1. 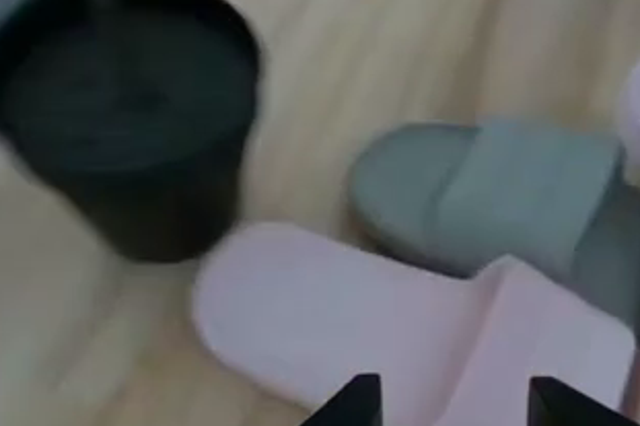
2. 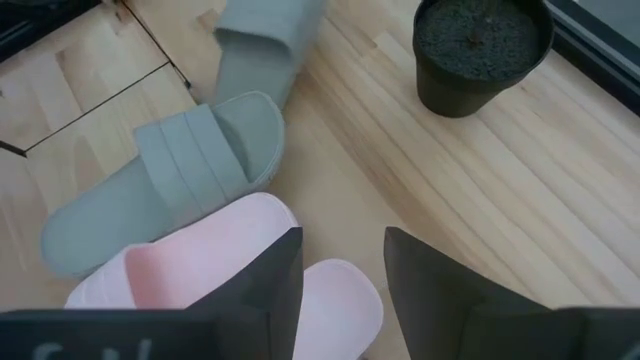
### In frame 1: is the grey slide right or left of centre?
right

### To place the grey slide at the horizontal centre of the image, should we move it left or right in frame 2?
right

